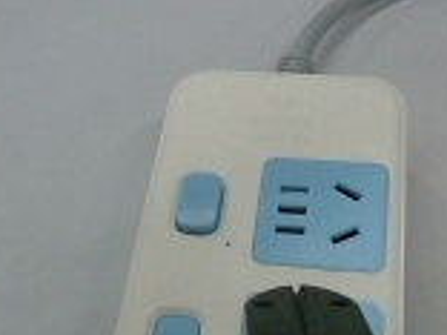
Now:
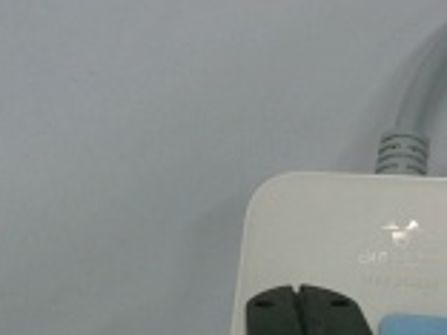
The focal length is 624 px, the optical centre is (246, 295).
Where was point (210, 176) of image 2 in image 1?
[148, 101]
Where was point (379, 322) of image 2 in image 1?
[264, 163]
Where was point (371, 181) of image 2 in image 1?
[261, 76]
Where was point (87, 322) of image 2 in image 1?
[40, 203]
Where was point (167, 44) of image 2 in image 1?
[120, 12]
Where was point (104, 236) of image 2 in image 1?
[59, 143]
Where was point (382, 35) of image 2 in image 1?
[288, 9]
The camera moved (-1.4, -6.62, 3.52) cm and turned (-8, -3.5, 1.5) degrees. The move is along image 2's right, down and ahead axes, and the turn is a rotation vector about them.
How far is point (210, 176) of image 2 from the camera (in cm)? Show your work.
In image 1: (148, 101)
Lens distortion: small
Corrected for the turn = (148, 101) rotated by (8, 3.5, -1.5) degrees = (176, 5)
Disparity in y = 5 - 176 = -171 px
Pixels from centre = 5 - 295 = -290 px
Depth = (focal length · move down - pixels from centre · move ahead) / disparity = (624 · (-6.62) - (-290) · 3.52) / (-171) = (-4130.88 - (-1020.8)) / (-171) = -3110.08 / (-171) = 18.2 cm
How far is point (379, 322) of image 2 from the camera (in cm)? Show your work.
In image 1: (264, 163)
Lens distortion: small
Corrected for the turn = (264, 163) rotated by (8, 3.5, -1.5) degrees = (299, 67)
Disparity in y = 67 - 322 = -255 px
Pixels from centre = 67 - 295 = -228 px
Depth = (focal length · move down - pixels from centre · move ahead) / disparity = (624 · (-6.62) - (-228) · 3.52) / (-255) = (-4130.88 - (-802.56)) / (-255) = -3328.32 / (-255) = 13.1 cm
